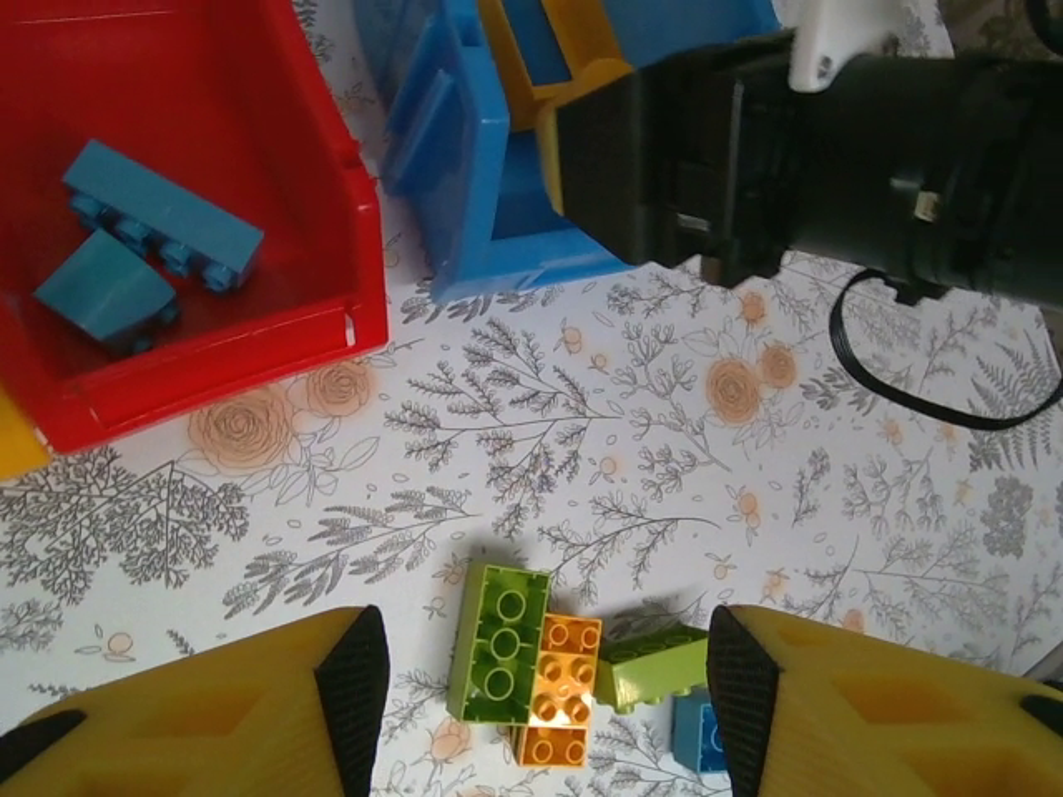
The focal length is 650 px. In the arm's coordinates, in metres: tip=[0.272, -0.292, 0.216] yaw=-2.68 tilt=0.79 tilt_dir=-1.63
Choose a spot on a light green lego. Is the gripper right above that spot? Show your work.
Light green lego: pixel (504, 605)
Going straight down, the gripper lands at: (333, 573)
Gap right in the image ≈ 0.071 m
Gap up in the image ≈ -0.015 m
Image right, in the arm's axes = (cos(yaw), sin(yaw)) = (cos(-2.68), sin(-2.68)) = (-0.895, -0.445)
Image up, in the arm's axes = (-sin(yaw), cos(yaw)) = (0.445, -0.895)
Move = gap right * image right + gap up * image up = 0.071 * (-0.895, -0.445) + (-0.015) * (0.445, -0.895) = (-0.070, -0.018) m
Target = tip + move = (0.272, -0.292) + (-0.070, -0.018) = (0.202, -0.310) m
Length of the move = sqrt((-0.070)^2 + (-0.018)^2) = 0.072 m
Lined up (within 0.02 m)? 0.072 >= 0.02, so no
